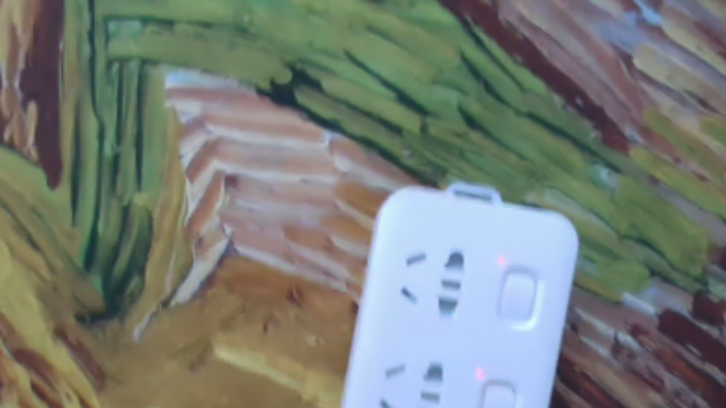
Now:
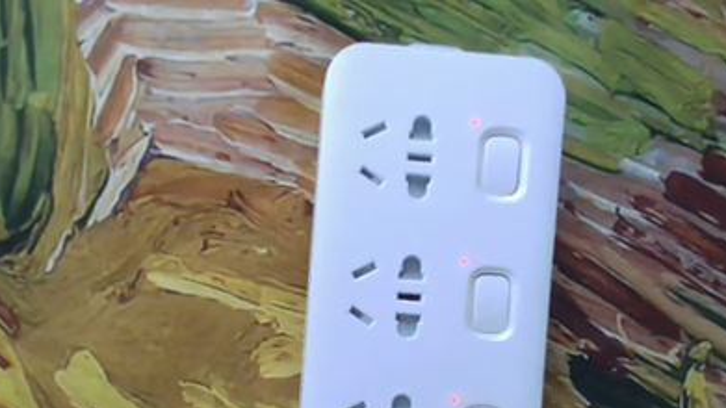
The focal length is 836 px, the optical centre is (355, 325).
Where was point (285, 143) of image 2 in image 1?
[340, 254]
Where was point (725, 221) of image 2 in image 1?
[706, 354]
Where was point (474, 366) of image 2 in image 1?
out of view
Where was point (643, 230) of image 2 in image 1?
[635, 354]
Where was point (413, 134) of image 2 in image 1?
[448, 265]
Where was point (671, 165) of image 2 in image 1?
[665, 303]
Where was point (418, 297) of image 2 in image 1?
[437, 398]
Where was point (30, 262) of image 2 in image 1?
[119, 330]
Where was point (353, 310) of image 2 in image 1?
[382, 403]
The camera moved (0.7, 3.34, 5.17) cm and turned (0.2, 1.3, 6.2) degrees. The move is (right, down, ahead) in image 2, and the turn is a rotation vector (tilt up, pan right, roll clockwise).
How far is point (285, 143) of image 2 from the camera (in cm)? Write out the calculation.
In image 1: (340, 254)
Lens distortion: small
With the camera's turn undone = (340, 254) rotated by (-0.2, -1.3, -6.2) degrees = (314, 260)
Disparity in y = 260 - 143 = 117 px
Pixels from centre = 260 - 325 = -65 px
Depth = (focal length * move down - pixels from centre * move ahead) / disparity = (836 * 3.34 - (-65) * 5.17) / 117 = (2792.24 - (-336.05)) / 117 = 3128.29 / 117 = 26.7 cm
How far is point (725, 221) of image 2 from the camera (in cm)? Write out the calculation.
In image 1: (706, 354)
Lens distortion: small
With the camera's turn undone = (706, 354) rotated by (-0.2, -1.3, -6.2) degrees = (685, 320)
Disparity in y = 320 - 221 = 99 px
Pixels from centre = 320 - 325 = -5 px
Depth = (focal length * move down - pixels from centre * move ahead) / disparity = (836 * 3.34 - (-5) * 5.17) / 99 = (2792.24 - (-25.85)) / 99 = 2818.09 / 99 = 28.5 cm
